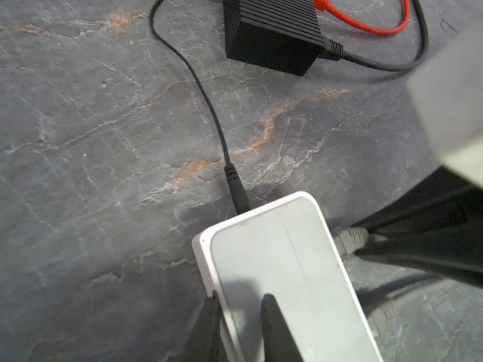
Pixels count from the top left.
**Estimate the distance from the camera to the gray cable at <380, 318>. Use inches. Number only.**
5.2

